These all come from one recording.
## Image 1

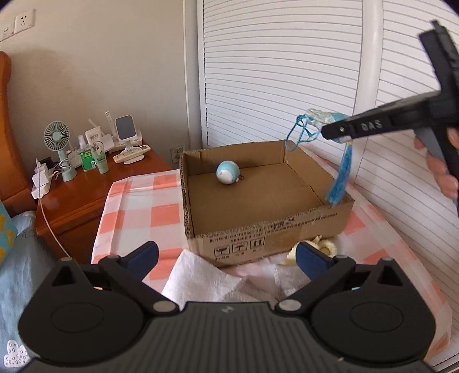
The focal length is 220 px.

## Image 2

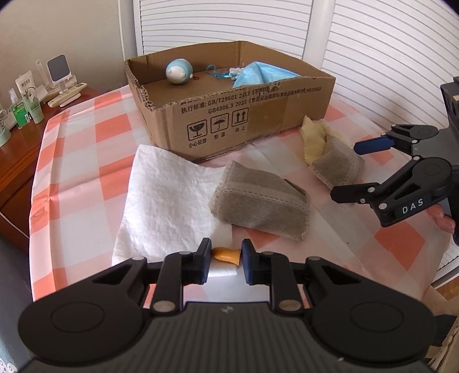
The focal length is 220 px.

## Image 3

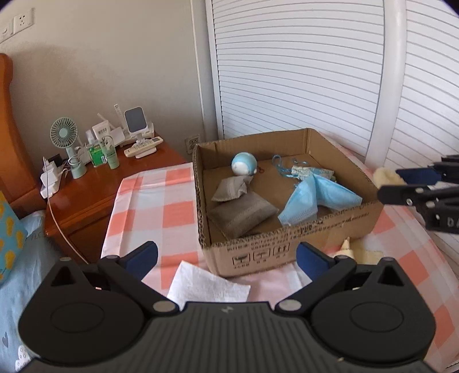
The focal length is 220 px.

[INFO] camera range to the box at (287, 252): 24.5 cm.
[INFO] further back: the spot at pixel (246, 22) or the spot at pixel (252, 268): The spot at pixel (246, 22).
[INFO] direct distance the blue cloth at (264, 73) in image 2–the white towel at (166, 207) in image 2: 23.9 cm.
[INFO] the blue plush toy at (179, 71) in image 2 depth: 30.5 cm.
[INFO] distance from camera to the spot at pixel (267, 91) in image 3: 67.1 cm.
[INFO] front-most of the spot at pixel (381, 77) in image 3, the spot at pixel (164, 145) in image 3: The spot at pixel (381, 77) in image 3.
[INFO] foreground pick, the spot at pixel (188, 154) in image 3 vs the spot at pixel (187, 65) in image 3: The spot at pixel (187, 65) in image 3.
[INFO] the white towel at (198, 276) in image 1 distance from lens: 25.3 cm.
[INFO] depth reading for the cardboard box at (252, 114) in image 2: 21.7 cm.
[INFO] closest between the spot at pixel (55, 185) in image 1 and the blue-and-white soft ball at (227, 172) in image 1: The blue-and-white soft ball at (227, 172) in image 1.
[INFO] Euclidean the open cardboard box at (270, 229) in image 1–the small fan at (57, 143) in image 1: 70.1 cm.
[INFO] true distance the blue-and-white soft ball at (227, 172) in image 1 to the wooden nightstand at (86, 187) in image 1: 46.1 cm.
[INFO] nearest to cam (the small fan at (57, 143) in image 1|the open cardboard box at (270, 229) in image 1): The open cardboard box.
